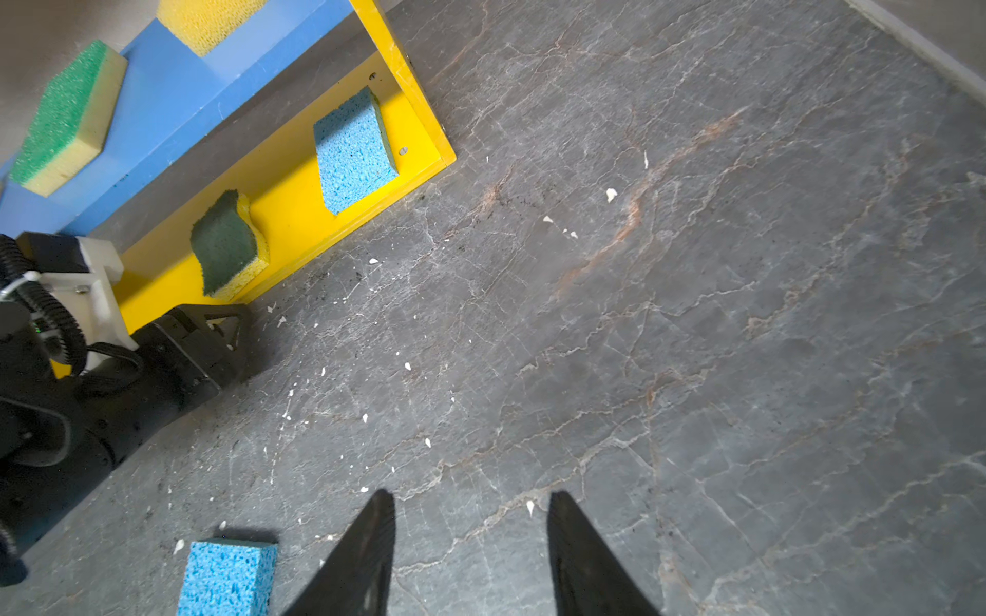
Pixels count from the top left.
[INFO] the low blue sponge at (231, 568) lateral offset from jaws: Left by 18.0 centimetres
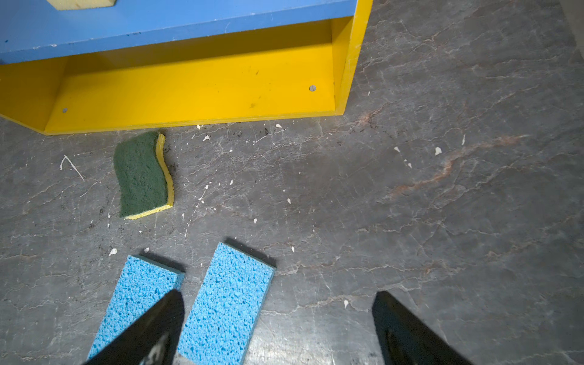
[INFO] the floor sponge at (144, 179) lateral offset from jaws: Left by 19.1 centimetres
